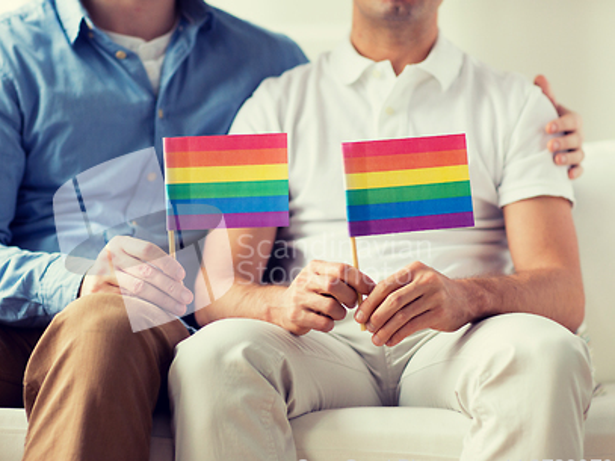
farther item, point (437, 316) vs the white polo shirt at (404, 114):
white polo shirt at (404, 114)
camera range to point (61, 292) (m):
1.13
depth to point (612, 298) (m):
1.32
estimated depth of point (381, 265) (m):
1.24
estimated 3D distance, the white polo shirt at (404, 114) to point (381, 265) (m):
0.20
